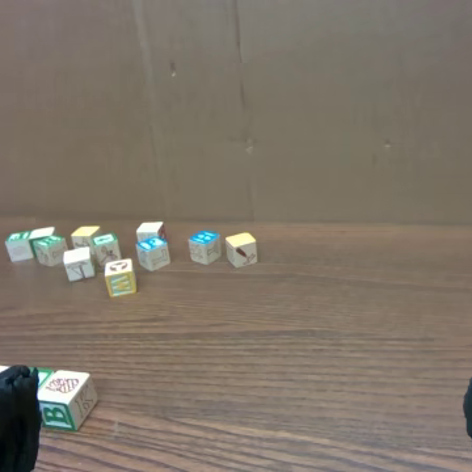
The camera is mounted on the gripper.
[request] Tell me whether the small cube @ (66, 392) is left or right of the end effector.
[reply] left
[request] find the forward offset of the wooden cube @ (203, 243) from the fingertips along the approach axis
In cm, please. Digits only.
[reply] 40.6
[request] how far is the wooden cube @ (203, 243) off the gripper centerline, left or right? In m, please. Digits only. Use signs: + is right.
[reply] -0.076
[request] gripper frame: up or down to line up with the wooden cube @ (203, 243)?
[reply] down
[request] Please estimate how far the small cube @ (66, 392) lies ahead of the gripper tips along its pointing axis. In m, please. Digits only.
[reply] 0.165
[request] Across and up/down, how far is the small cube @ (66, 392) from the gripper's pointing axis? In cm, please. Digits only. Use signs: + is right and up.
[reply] (-14.7, -16.7)
